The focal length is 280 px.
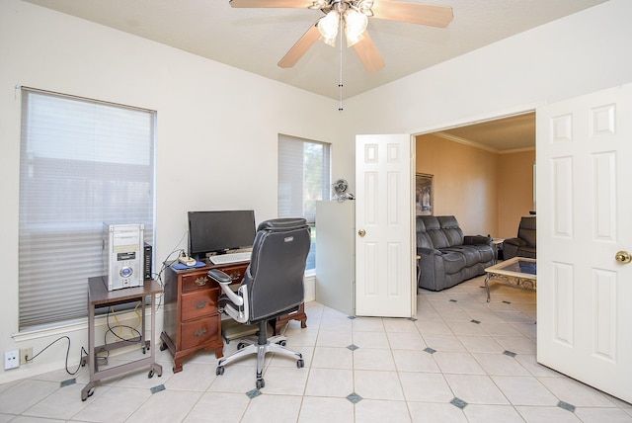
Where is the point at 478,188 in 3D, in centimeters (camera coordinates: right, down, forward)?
(398, -57, 680)

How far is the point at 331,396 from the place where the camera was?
187 cm

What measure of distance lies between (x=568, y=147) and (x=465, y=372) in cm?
186

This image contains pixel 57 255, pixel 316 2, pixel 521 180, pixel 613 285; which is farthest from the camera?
pixel 521 180

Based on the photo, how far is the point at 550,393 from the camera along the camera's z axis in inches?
74.8

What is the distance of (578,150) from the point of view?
2.01m

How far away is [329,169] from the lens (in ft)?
13.2

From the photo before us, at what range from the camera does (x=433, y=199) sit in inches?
219

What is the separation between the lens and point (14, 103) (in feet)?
6.63

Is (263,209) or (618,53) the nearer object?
(618,53)

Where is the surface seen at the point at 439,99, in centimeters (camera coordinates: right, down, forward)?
(135, -122, 301)

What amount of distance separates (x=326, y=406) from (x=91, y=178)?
99.6 inches

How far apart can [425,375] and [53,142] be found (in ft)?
11.2

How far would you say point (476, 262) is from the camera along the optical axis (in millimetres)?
4801

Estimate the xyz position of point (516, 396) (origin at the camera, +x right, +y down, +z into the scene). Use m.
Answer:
(1.35, 1.25, 1.87)

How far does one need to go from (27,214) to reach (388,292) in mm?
3331

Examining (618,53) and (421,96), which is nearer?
(618,53)

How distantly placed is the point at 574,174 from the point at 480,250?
3202mm

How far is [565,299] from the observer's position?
82.1 inches

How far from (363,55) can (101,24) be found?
221cm

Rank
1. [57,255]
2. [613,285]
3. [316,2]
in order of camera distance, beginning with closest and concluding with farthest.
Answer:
[316,2] → [613,285] → [57,255]

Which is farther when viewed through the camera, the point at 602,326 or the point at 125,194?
the point at 125,194

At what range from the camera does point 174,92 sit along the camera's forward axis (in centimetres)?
268
